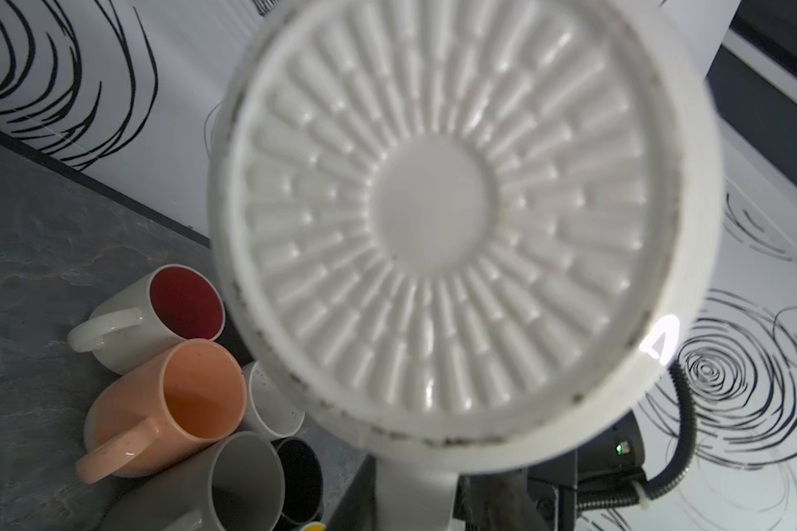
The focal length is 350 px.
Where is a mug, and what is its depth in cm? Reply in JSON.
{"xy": [194, 379], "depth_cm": 34.2}
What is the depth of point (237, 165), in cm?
6.6
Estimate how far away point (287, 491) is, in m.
0.386
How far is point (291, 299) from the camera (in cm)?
6.7
